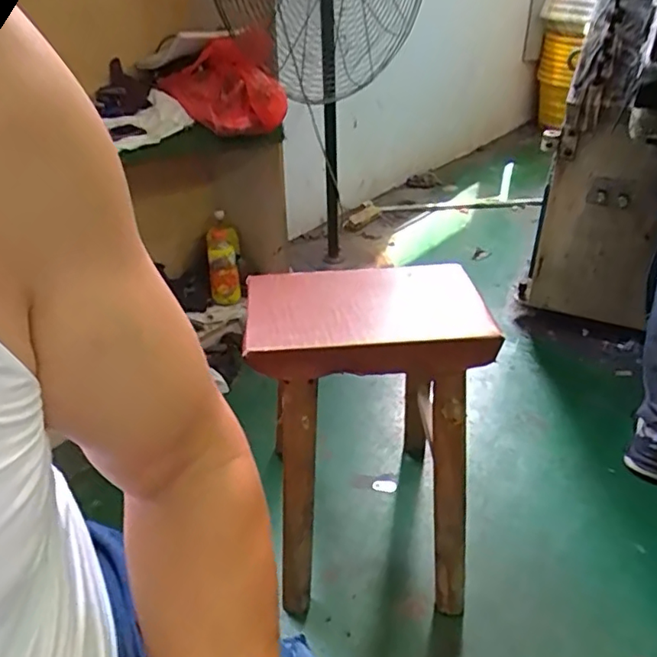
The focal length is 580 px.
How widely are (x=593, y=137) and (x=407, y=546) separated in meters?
1.111

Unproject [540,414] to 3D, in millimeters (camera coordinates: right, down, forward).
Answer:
(522, 212, 1434)

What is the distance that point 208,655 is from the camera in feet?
1.077

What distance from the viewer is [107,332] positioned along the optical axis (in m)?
0.256

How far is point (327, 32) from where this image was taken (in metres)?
1.691

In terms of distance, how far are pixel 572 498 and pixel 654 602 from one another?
23.0cm

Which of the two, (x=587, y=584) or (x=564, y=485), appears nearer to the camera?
(x=587, y=584)

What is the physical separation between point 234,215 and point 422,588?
1225mm

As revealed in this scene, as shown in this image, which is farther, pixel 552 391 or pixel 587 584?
pixel 552 391

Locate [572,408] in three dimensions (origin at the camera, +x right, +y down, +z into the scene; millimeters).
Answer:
(611, 200, 1457)

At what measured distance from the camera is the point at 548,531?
1.151 metres

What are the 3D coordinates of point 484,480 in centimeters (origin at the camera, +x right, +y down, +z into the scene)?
(34.1, 33.1, 127.2)

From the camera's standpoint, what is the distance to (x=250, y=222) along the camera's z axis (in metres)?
1.805

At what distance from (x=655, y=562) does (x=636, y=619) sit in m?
0.137

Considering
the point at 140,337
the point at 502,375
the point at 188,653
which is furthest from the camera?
the point at 502,375

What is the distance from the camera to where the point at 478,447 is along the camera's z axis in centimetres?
137.7

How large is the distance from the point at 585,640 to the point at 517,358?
80.9 centimetres

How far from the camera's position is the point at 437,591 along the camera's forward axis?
1.015 m

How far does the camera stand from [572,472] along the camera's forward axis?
126.3 centimetres

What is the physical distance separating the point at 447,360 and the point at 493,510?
50.6 centimetres

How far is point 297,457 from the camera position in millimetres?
894

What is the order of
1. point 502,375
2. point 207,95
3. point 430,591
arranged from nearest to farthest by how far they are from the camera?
point 430,591, point 207,95, point 502,375
